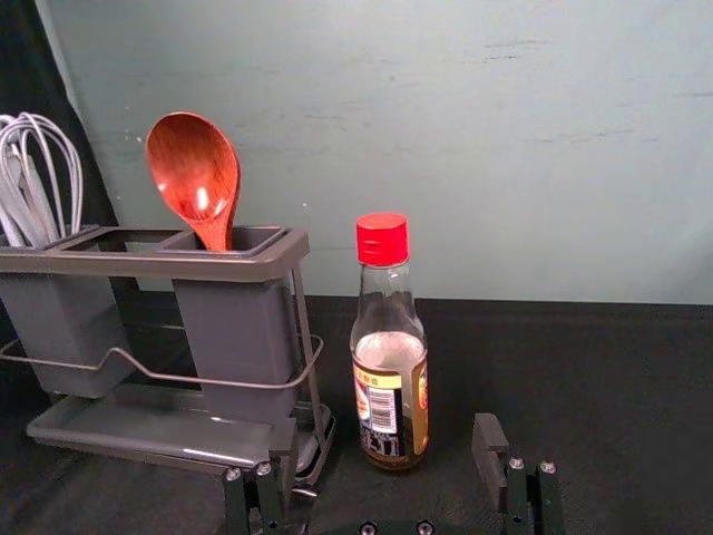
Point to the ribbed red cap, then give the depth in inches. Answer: (381,239), 9.1in
